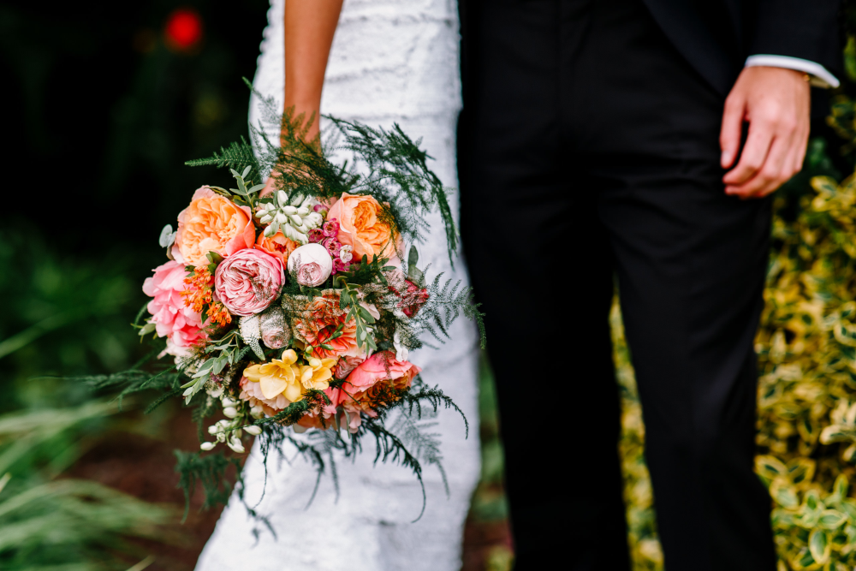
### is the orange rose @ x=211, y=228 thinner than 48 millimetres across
Nope.

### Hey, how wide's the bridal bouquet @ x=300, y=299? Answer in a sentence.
I'd say 308 millimetres.

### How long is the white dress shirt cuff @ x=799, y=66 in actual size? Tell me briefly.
97 millimetres end to end.

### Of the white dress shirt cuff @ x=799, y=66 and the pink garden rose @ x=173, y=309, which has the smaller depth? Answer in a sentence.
The pink garden rose sits closer.

